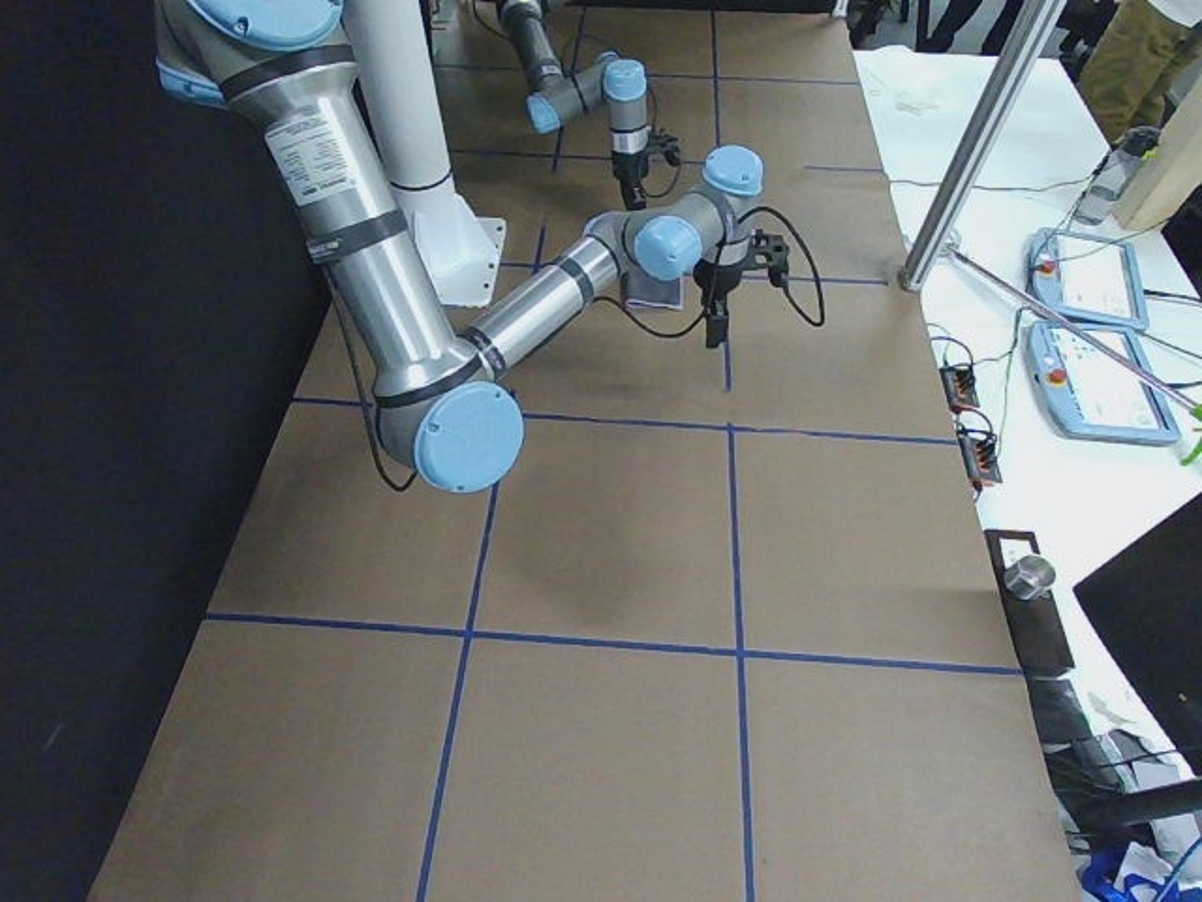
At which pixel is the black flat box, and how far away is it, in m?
(1035, 628), 1.065 m
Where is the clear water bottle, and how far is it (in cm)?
(1099, 205), 162.2 cm
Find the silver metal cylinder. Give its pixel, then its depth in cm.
(1030, 577), 108.5 cm
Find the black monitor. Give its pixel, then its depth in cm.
(1146, 600), 88.1 cm
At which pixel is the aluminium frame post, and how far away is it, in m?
(988, 123), 1.130 m
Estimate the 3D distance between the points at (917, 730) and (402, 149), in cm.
121.6
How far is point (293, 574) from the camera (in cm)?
107.7
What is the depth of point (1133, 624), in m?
0.914
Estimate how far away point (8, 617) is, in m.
0.784
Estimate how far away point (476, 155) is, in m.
1.710
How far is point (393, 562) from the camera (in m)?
1.087
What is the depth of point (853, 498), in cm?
115.9
